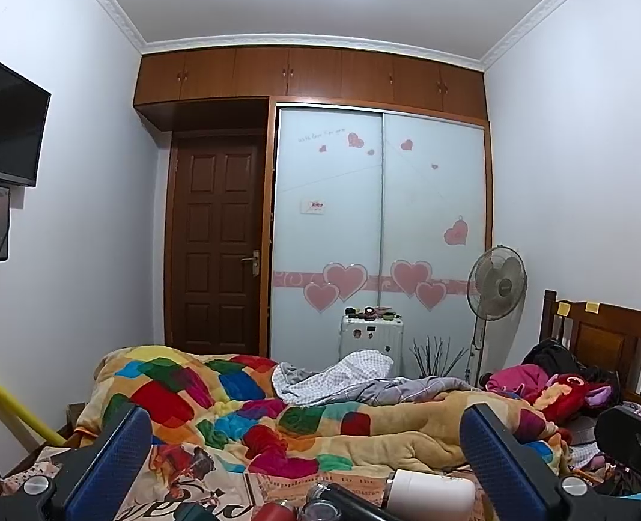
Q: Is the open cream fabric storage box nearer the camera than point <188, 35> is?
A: I don't see an open cream fabric storage box.
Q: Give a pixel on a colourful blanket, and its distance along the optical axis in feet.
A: <258, 408>, 3.4 feet
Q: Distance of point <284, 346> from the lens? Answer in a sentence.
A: It's 7.8 feet away.
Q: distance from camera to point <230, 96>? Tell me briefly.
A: Depth: 7.6 feet.
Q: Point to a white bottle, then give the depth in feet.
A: <432, 496>, 1.4 feet
